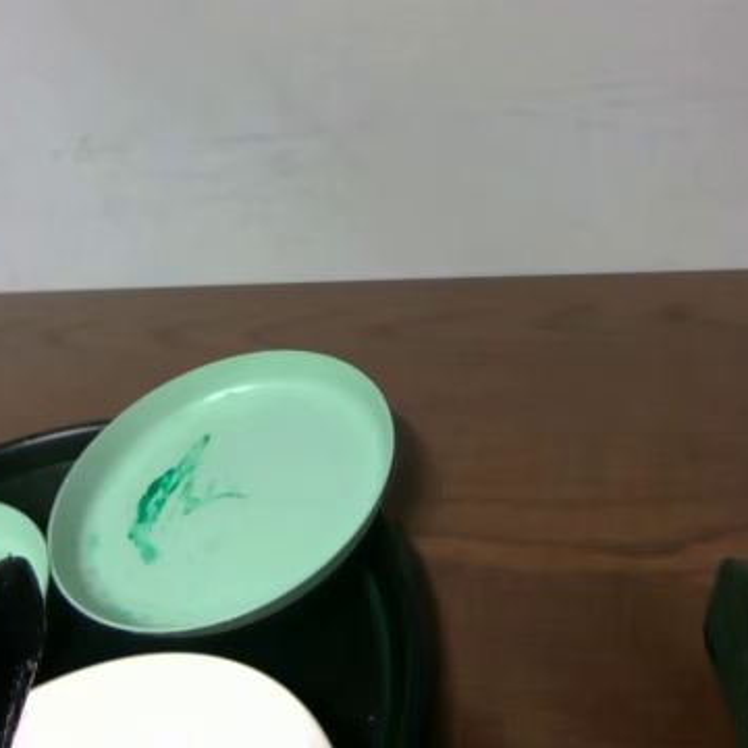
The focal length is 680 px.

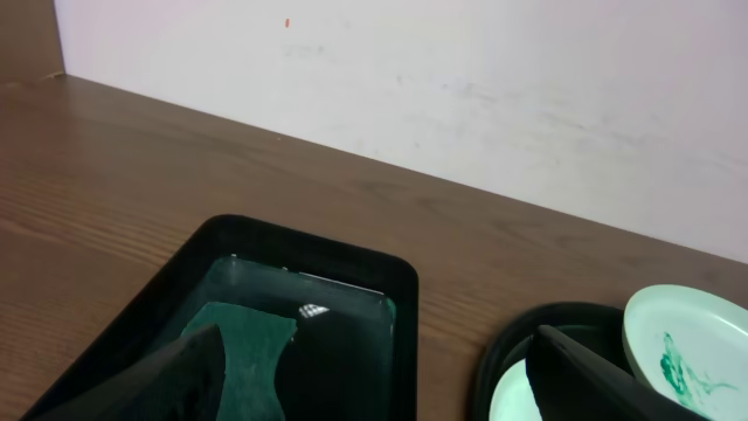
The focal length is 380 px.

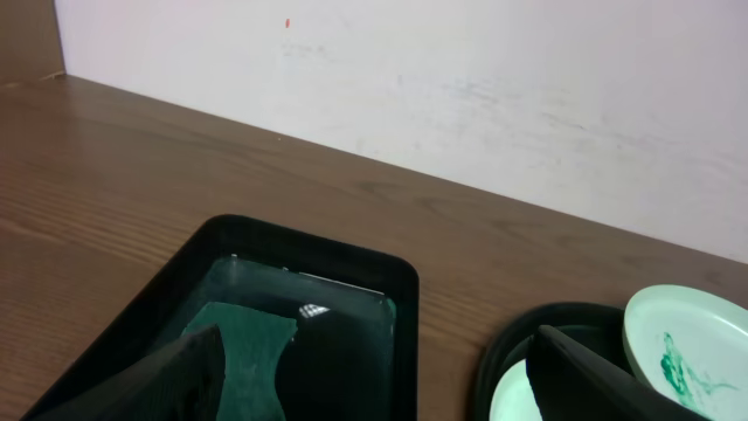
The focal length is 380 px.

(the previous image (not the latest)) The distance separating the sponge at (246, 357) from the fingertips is 17.3 cm.
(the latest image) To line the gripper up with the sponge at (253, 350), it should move 7.9 cm to the left and 11.4 cm down.
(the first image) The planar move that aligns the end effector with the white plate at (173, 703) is 7.3 cm to the left and 15.0 cm down.
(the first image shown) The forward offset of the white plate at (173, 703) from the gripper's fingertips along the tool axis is 10.8 cm.
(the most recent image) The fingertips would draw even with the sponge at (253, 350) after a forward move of 10.7 cm.
